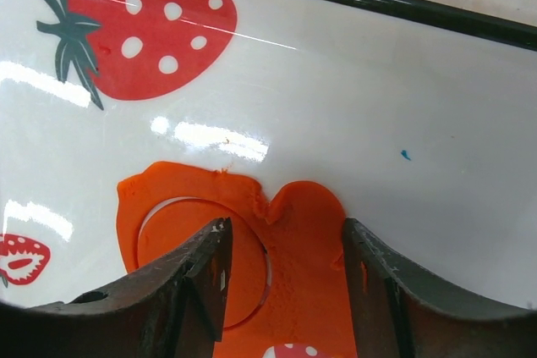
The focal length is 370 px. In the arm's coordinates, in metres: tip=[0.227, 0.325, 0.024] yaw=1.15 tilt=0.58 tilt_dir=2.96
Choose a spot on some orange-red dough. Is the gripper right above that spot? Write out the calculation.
Orange-red dough: pixel (290, 226)
Going straight down, the gripper lands at: (286, 224)
Offset right in the picture ≈ 0.001 m
Offset up in the picture ≈ -0.001 m
Picture right, in the arm's axes = (cos(yaw), sin(yaw)) = (cos(1.15), sin(1.15)) = (0.408, 0.913)
Picture up, in the arm's axes = (-sin(yaw), cos(yaw)) = (-0.913, 0.408)
Move = offset right * picture right + offset up * picture up = 0.001 * (0.408, 0.913) + (-0.001) * (-0.913, 0.408) = (0.001, 0.001) m
Target = tip + move = (0.227, 0.325) + (0.001, 0.001) = (0.228, 0.326) m
Distance to move = sqrt(0.001^2 + 0.001^2) = 0.001 m
Lined up (within 0.02 m)? 0.001 < 0.02, so yes
